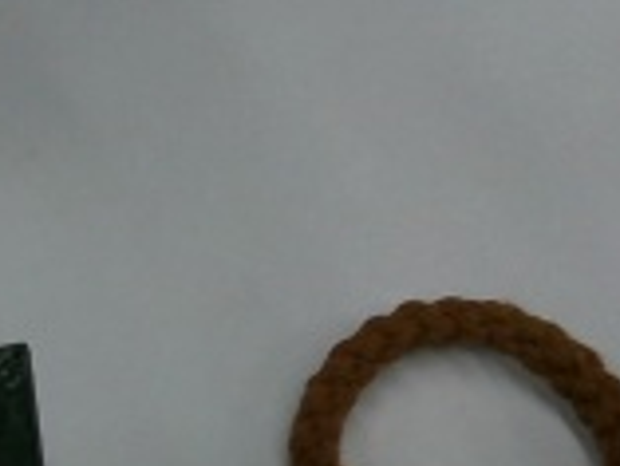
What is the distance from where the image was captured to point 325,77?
17.5cm

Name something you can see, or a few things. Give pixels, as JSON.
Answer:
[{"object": "brown braided ring", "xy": [602, 412]}]

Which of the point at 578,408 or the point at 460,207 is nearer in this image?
the point at 578,408

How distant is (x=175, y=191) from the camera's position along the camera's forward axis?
16.1cm

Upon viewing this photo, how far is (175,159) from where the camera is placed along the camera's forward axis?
165 mm

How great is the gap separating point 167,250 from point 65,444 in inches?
1.50

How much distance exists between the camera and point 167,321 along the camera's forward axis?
5.74 inches

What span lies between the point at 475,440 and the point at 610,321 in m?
0.03

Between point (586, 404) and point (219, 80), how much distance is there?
95 millimetres

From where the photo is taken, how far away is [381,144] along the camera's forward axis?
165 mm

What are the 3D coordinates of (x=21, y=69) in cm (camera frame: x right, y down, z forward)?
(-5.8, -3.3, 18.1)

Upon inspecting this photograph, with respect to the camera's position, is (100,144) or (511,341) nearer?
(511,341)

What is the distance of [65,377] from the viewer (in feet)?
0.46

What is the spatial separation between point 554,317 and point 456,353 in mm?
18

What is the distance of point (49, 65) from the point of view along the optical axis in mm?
181

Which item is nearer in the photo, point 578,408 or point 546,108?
point 578,408

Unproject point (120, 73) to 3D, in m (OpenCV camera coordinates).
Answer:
(-0.038, -0.032, 0.179)

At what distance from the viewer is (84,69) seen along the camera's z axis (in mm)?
180
